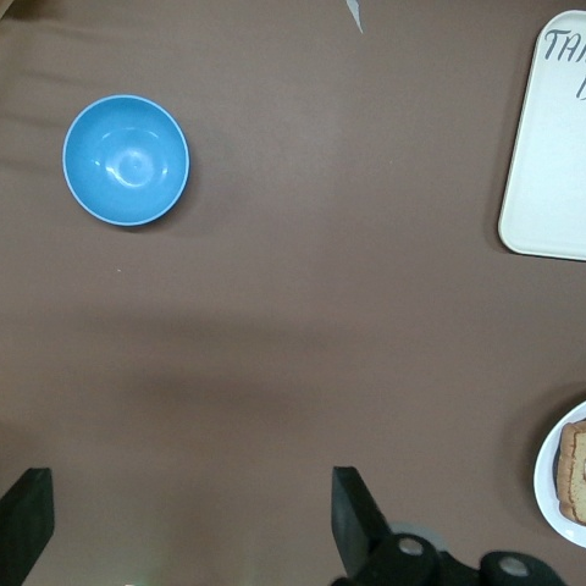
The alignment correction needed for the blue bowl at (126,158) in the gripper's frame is 10.0 cm left and 18.8 cm up.
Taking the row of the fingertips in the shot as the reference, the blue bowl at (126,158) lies above it.
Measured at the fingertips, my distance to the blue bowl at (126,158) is 44.2 cm.
